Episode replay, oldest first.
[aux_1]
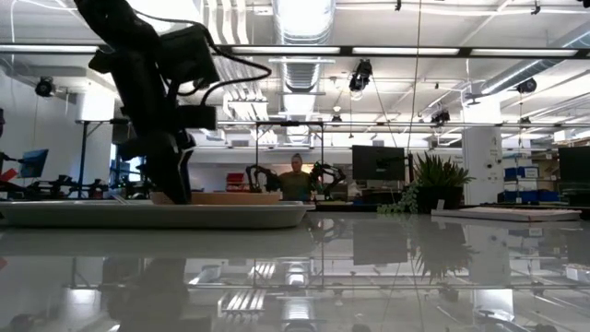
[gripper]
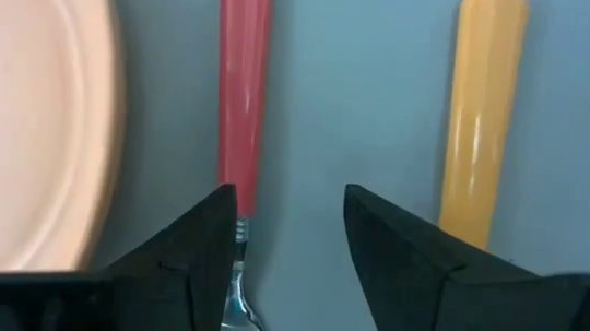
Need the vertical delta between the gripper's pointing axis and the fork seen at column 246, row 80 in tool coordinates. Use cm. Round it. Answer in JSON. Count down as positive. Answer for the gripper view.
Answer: {"down_cm": -3}
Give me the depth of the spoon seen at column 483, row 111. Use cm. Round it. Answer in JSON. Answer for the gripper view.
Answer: {"estimate_cm": 12}
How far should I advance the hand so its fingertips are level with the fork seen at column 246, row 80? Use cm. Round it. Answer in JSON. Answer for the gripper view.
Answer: {"estimate_cm": 3}
